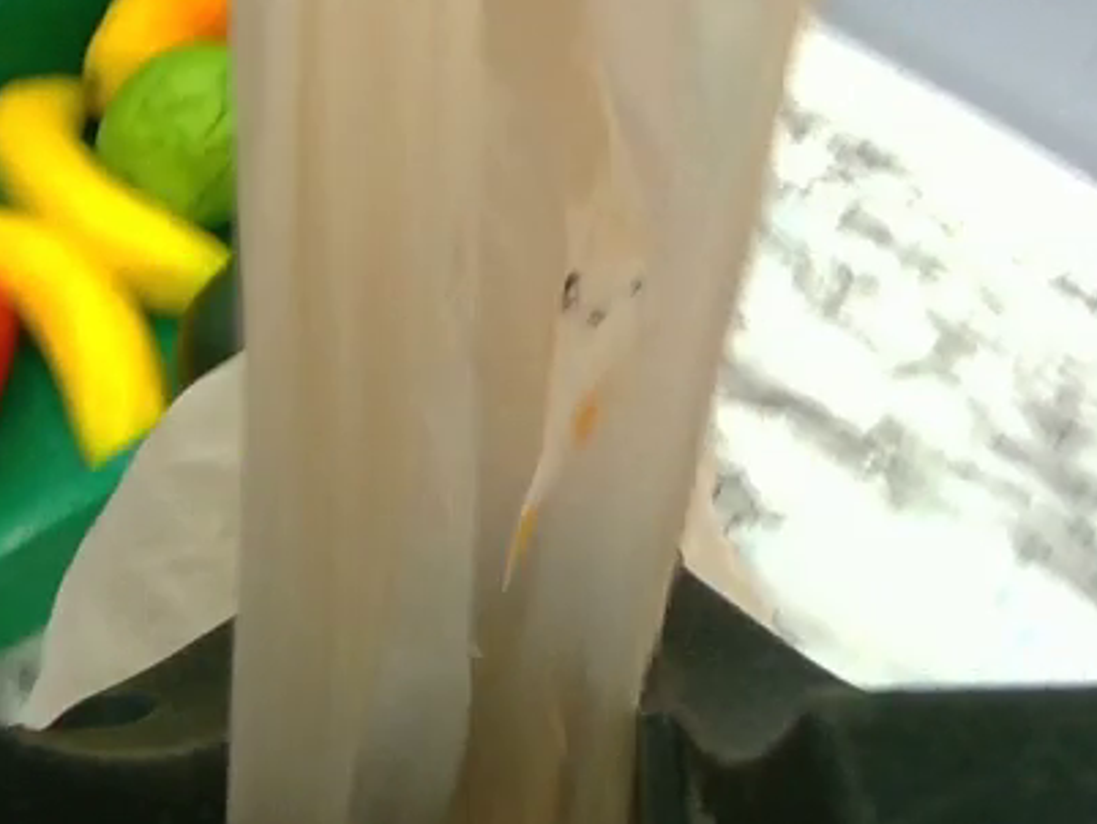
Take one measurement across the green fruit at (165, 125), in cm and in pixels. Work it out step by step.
Real size ≈ 5.8 cm
Endpoints: (165, 53), (165, 206)
Size in the image = 206 - 53 = 153 px
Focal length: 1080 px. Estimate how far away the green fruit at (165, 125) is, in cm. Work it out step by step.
Depth = focal length · real size / size in the image = 1080 · 5.8 / 153 = 40.9 cm
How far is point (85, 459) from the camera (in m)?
0.35
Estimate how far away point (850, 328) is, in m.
0.44
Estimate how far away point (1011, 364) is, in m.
0.44
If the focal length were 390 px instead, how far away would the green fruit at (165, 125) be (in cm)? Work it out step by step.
Depth = focal length · real size / size in the image = 390 · 5.8 / 153 = 14.8 cm
